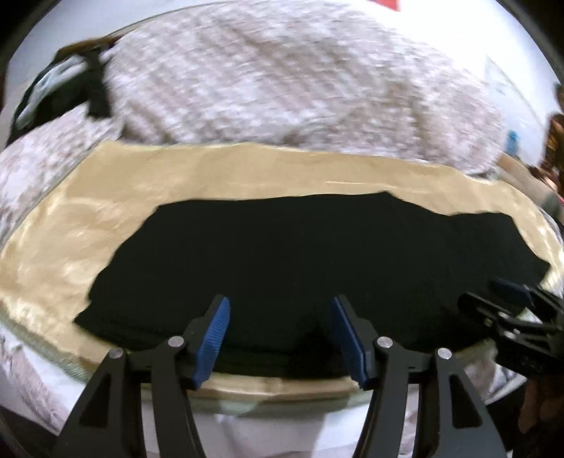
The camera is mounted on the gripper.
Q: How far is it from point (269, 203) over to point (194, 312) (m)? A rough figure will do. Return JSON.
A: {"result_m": 0.16}
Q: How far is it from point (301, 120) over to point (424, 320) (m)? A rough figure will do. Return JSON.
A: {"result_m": 0.49}
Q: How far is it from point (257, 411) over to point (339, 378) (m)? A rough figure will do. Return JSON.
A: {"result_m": 0.05}
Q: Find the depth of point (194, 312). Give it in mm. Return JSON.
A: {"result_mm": 138}
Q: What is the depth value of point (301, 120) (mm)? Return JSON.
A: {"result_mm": 463}
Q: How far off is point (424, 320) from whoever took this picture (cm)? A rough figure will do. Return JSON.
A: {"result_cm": 14}
